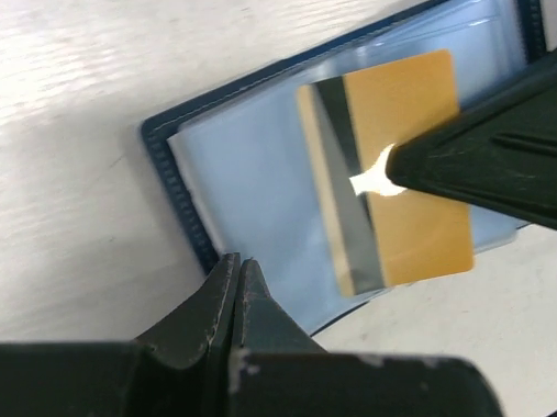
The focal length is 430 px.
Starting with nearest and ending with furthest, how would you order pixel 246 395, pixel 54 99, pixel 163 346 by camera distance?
1. pixel 246 395
2. pixel 163 346
3. pixel 54 99

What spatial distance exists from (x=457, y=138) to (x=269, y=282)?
3.20 inches

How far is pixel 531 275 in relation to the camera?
9.07 inches

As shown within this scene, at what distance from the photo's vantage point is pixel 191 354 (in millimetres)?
69

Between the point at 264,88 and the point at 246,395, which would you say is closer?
the point at 246,395

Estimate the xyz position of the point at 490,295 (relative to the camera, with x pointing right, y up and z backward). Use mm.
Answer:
(106, -44, -220)

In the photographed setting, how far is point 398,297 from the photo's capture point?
19.5 cm

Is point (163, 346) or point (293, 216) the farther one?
point (293, 216)

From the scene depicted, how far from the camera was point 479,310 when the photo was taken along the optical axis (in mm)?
219

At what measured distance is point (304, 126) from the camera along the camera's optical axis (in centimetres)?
15.1

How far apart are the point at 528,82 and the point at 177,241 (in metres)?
0.123

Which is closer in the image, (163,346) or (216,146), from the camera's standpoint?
(163,346)

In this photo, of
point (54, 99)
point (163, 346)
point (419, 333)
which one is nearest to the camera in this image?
point (163, 346)

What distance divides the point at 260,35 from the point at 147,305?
0.101 meters

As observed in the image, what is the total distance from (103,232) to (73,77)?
1.92 inches

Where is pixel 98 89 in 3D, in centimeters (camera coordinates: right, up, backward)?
(-5.5, 3.7, -13.0)

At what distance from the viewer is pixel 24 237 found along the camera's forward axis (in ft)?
0.421

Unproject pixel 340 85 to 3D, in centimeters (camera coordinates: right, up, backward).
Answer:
(2.1, 4.2, -14.9)

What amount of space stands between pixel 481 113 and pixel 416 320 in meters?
0.103

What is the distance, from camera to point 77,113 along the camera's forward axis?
12.9 cm

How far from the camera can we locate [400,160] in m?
0.153

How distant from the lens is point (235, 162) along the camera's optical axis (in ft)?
0.475
